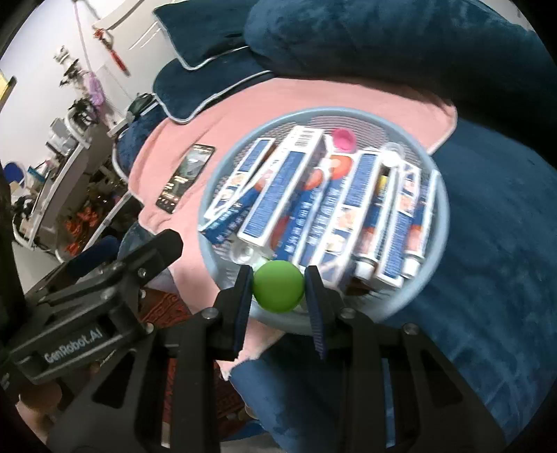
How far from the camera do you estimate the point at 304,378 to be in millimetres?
174

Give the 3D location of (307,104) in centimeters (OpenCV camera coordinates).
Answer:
(6.8, -23.9, 38.5)

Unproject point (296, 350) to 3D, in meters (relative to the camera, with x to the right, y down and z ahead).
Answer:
(0.023, 0.132, 0.192)

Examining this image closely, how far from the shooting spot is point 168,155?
0.427 meters

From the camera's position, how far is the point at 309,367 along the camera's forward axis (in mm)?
179

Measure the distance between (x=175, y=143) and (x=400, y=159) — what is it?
17.80 inches

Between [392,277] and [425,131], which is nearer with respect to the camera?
[392,277]

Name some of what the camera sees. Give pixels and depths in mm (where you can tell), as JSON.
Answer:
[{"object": "pink cap", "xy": [343, 139], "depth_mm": 223}, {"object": "pink towel", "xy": [243, 101], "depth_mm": 443}, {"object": "green-capped bottle", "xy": [277, 286], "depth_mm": 112}, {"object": "round grey-blue mesh basket", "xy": [440, 229]}, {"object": "black phone", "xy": [184, 177], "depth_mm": 373}]

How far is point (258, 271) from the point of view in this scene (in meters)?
0.117

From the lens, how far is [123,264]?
0.275ft

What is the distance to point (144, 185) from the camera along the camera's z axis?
43.4cm

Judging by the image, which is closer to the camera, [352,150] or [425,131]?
[352,150]

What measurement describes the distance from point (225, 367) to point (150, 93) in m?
0.853

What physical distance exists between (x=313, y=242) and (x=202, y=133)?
0.384m

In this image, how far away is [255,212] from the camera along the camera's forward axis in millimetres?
165

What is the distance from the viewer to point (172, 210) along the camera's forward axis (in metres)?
0.349

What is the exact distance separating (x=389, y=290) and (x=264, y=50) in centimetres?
57.9
